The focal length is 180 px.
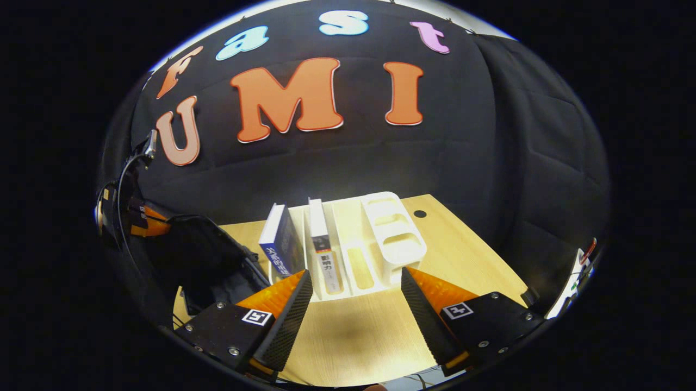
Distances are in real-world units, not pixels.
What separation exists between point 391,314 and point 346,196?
0.533 meters

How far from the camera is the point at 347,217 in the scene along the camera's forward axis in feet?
1.681

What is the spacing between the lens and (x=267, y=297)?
3.58 inches

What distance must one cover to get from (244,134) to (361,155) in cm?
42.6

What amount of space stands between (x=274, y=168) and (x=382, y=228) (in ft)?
1.462

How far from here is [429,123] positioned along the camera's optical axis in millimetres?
557

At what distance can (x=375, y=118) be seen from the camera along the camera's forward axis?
1.718 ft

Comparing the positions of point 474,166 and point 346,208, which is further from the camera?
point 474,166

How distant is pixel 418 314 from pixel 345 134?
576mm

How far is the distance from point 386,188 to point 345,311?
0.569 m

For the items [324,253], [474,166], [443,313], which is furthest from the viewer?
[474,166]

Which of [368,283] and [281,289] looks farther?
[368,283]

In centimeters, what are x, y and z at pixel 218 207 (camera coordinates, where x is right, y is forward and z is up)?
(-61.4, 65.1, -4.1)

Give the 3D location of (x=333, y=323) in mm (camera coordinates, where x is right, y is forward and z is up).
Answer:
(-38, 309, -331)

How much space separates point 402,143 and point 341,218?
1.274 feet

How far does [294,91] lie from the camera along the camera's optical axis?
41.2 centimetres

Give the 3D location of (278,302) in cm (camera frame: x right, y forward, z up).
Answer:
(-4.6, 8.8, -7.5)

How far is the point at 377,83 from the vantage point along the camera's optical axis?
17.20 inches

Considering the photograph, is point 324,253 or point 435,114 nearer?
point 324,253

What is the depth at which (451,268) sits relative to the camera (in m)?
0.409

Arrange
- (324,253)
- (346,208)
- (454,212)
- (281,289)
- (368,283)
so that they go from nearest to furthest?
1. (281,289)
2. (324,253)
3. (368,283)
4. (346,208)
5. (454,212)

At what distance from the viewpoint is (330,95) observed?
445mm

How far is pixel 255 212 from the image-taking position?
0.708 metres
